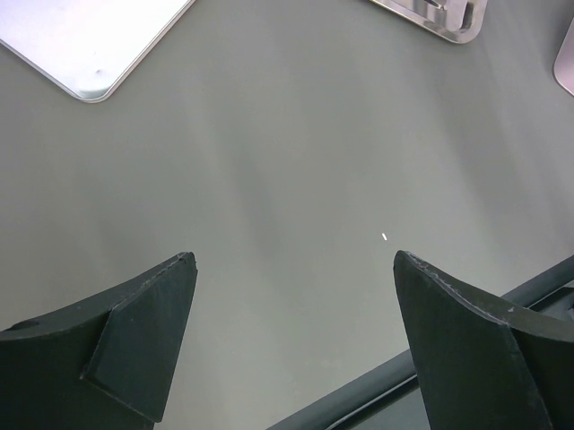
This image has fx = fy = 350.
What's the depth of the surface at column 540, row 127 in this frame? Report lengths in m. approximately 0.428 m
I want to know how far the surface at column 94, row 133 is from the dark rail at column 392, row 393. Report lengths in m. approximately 0.376 m
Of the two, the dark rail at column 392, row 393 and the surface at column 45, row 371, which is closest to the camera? the surface at column 45, row 371
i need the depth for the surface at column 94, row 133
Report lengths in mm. approximately 294 mm
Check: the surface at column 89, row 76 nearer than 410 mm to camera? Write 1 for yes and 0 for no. 1
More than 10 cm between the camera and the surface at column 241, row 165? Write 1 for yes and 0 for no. 1
